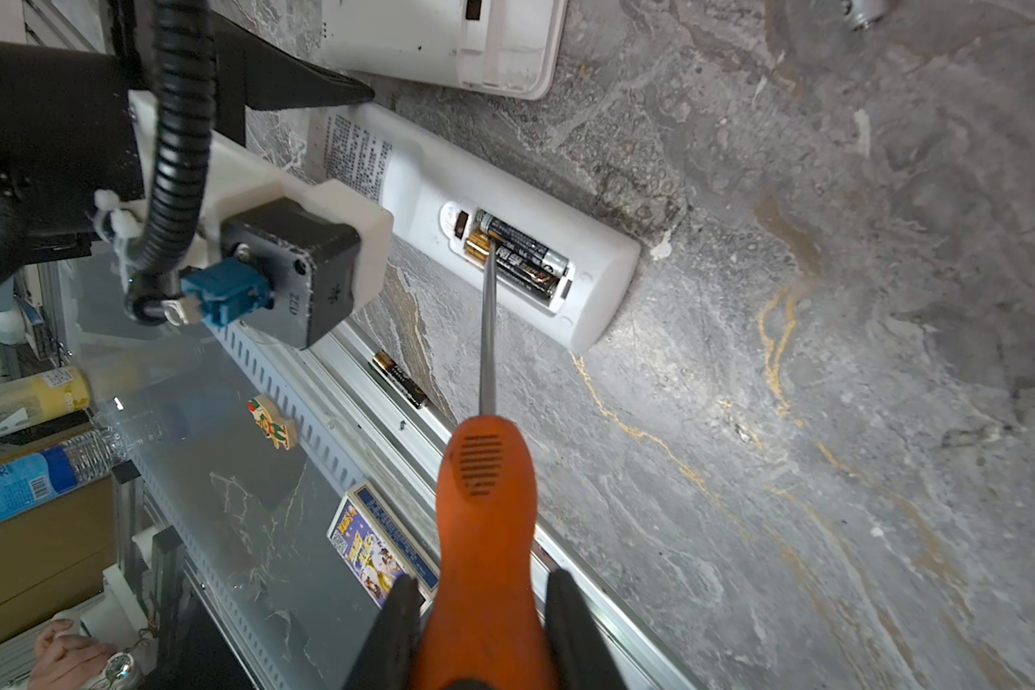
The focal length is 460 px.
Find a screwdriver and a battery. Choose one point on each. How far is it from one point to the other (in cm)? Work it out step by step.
Screwdriver: pixel (484, 640), depth ≈ 6.6 cm
Battery: pixel (521, 242), depth ≈ 19.2 cm
Offset across the image ≈ 7.9 cm
Depth offset = 19.2 - 6.6 = 12.6 cm
Total distance = √(offset across the image² + depth offset²) = √(7.9² + 12.6²) = 14.9 cm
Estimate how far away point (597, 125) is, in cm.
18.2
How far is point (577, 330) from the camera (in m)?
0.191
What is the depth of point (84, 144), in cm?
14.9
